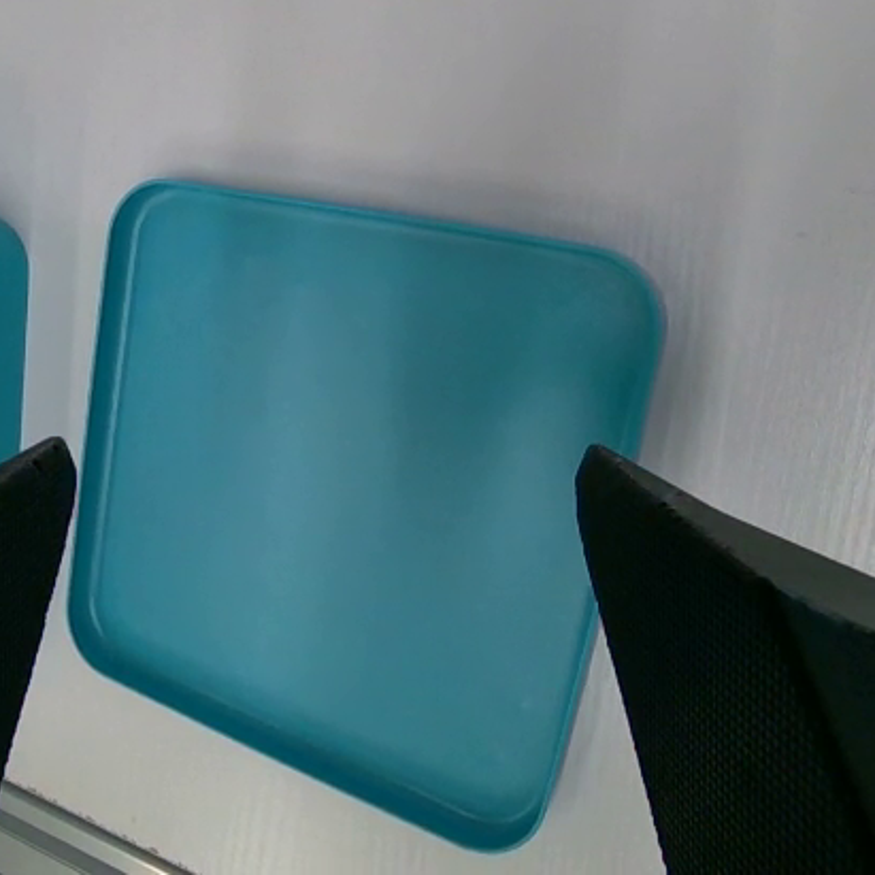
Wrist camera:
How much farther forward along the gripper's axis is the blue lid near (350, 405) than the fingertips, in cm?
8.0 centimetres ahead.
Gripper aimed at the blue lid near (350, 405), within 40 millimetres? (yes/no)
No.
